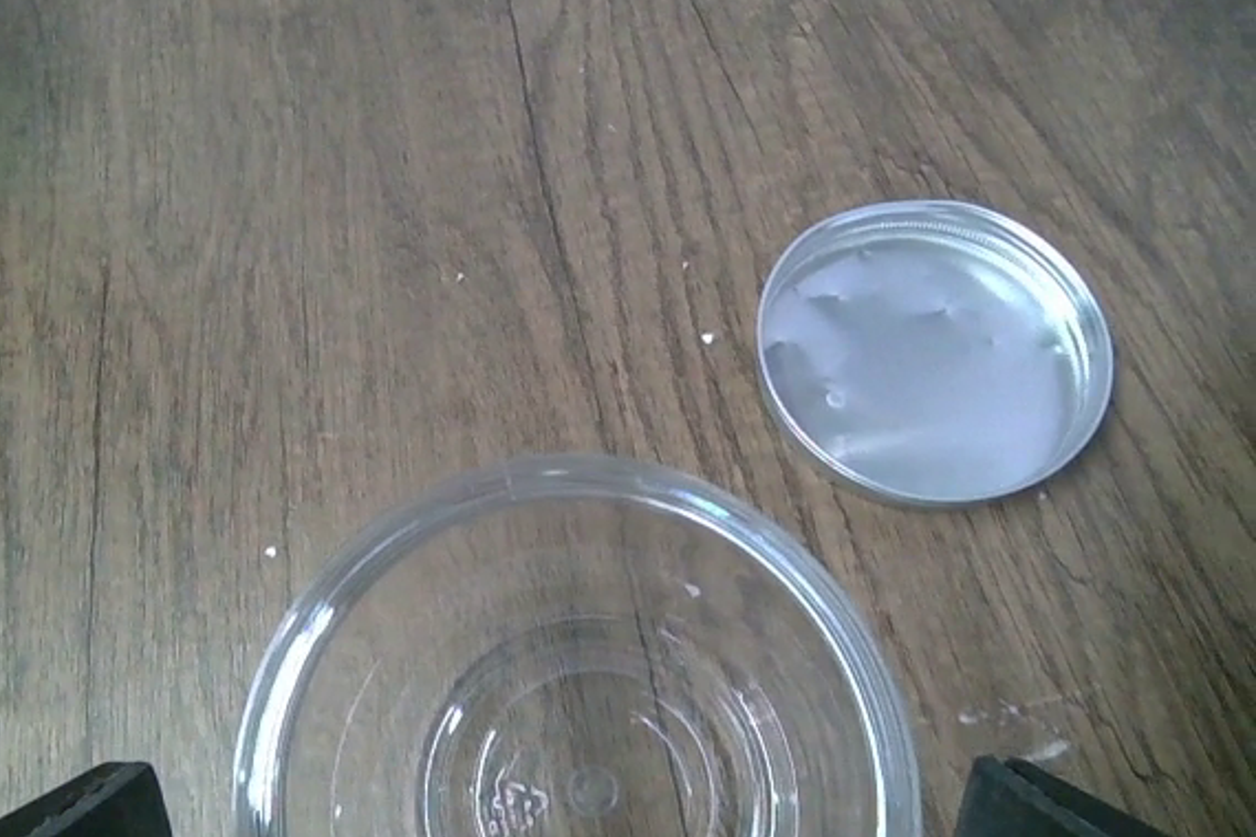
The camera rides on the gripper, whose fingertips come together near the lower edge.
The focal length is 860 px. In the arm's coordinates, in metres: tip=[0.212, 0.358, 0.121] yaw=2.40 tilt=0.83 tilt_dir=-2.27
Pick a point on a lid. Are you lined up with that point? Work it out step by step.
Lid: at (935, 353)
Spot straight below the gripper: (581, 834)
Error right in the image ≈ 0.094 m
Error up in the image ≈ 0.118 m
Image right, in the arm's axes = (cos(yaw), sin(yaw)) = (cos(2.40), sin(2.40)) = (-0.737, 0.675)
Image up, in the arm's axes = (-sin(yaw), cos(yaw)) = (-0.675, -0.737)
Move = error right × image right + error up × image up = 0.094 × (-0.737, 0.675) + 0.118 × (-0.675, -0.737) = (-0.149, -0.024) m
Target = tip + move = (0.212, 0.358) + (-0.149, -0.024) = (0.063, 0.334) m
Length of the move = √((-0.149)² + (-0.024)²) = 0.151 m
Lined up (within 0.02 m)? 0.151 ≥ 0.02, so no
